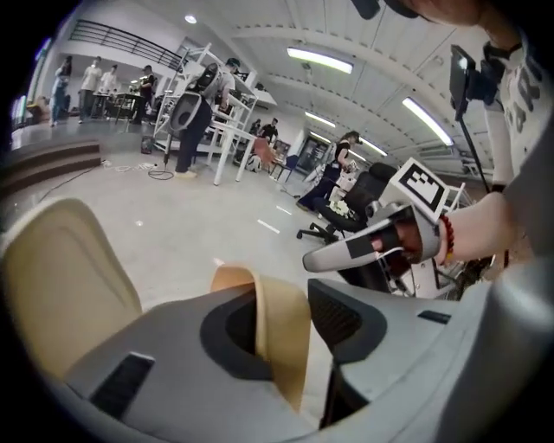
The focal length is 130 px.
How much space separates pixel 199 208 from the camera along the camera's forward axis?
1.014 meters

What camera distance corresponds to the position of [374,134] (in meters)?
3.463

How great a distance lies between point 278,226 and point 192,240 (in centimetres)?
82.1

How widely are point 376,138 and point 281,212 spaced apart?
15.162 feet

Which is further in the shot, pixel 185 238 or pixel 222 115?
pixel 222 115

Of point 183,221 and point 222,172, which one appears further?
point 222,172

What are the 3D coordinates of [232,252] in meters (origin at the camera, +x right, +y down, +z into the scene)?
(-0.351, 0.225, 0.812)

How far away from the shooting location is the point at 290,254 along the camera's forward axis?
1.054 meters

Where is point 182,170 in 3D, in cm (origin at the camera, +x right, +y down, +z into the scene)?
(-123.9, -56.8, 127.9)

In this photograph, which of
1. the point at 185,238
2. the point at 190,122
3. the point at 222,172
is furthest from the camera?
the point at 222,172

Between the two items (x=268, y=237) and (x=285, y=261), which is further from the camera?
(x=268, y=237)

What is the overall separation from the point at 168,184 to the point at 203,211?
58.9cm

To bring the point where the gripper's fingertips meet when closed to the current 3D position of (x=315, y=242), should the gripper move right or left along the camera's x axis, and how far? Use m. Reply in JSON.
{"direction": "right", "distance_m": 0.318}

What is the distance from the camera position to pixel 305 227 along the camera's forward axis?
1623mm

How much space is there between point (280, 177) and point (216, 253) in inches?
119.07

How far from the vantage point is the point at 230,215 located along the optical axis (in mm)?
1152

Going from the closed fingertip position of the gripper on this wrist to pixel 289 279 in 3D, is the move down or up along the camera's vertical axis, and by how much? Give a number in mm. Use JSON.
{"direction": "down", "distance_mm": 355}

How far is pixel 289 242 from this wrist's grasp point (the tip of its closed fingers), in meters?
1.106

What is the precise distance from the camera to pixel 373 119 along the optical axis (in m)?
2.757

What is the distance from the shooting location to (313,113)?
411.7cm

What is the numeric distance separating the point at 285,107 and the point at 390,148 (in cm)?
437.7

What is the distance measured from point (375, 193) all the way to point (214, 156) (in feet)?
10.929

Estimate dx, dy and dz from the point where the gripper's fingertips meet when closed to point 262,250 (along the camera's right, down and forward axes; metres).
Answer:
(-0.180, 0.191, 0.849)

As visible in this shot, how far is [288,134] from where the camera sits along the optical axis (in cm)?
482.7

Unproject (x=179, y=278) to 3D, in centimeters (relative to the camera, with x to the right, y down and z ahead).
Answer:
(-52.1, 29.6, 50.7)

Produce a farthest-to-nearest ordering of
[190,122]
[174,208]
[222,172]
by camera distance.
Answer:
[222,172]
[190,122]
[174,208]

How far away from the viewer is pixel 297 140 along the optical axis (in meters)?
4.827
